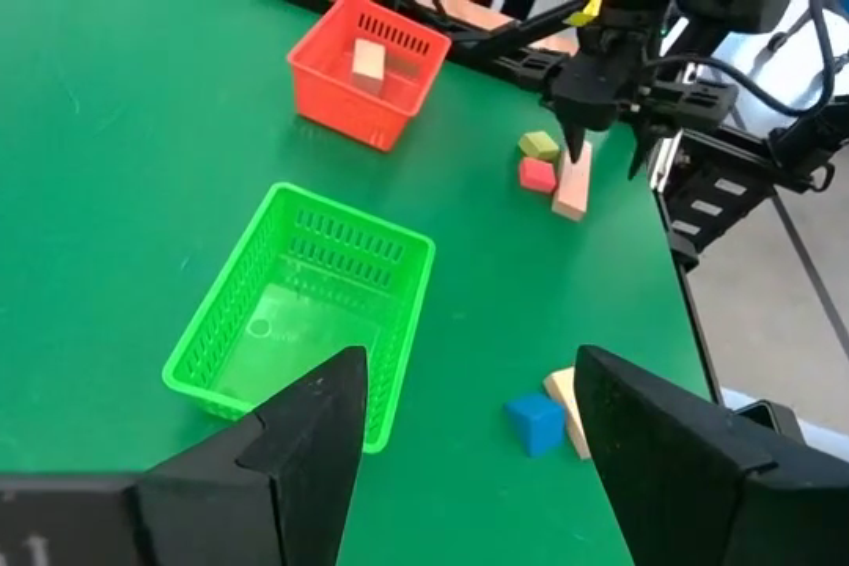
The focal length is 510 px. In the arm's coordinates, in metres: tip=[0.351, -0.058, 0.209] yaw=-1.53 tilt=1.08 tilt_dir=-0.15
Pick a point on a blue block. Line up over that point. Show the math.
Blue block: pixel (536, 423)
Going straight down, the gripper lands: below the image
Gap right in the image ~ 0.129 m
Gap up in the image ~ 0.088 m
Image right, in the arm's axes = (cos(yaw), sin(yaw)) = (cos(-1.53), sin(-1.53)) = (0.041, -0.999)
Image up, in the arm's axes = (-sin(yaw), cos(yaw)) = (0.999, 0.041)
Move = gap right * image right + gap up * image up = 0.129 * (0.041, -0.999) + 0.088 * (0.999, 0.041) = (0.093, -0.125) m
New position = tip + move = (0.351, -0.058) + (0.093, -0.125) = (0.444, -0.183) m
Distance to move = sqrt(0.093**2 + (-0.125)**2) = 0.156 m
Lined up before the move (within 0.02 m)? 0.156 >= 0.02, so no
